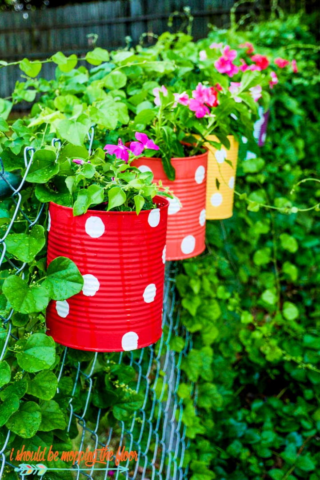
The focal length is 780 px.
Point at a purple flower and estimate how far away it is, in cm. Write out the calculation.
Location: (142, 144)
Opposite edges: (130, 145), (154, 142)
Size in the image = sqrt((154 - 130)**2 + (145 - 142)**2) = 24 px
True size ~ 3.5 cm
Depth = focal length * true size / size in the image = 780 * 3.5 / 24 = 113.8 cm
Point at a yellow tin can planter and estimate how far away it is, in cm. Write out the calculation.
Location: (221, 179)
Opposite edges: (218, 219), (229, 135)
Size in the image = sqrt((229 - 218)**2 + (219 - 135)**2) = 85 px
True size ~ 16.5 cm
Depth = focal length * true size / size in the image = 780 * 16.5 / 85 = 151.4 cm
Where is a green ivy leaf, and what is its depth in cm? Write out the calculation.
Location: (62, 279)
Opposite edges: (62, 257), (64, 299)
Size in the image = sqrt((64 - 62)**2 + (299 - 257)**2) = 42 px
True size ~ 5.5 cm
Depth = focal length * true size / size in the image = 780 * 5.5 / 42 = 102.1 cm
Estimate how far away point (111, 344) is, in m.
1.04
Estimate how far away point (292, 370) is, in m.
2.20
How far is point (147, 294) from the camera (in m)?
1.06
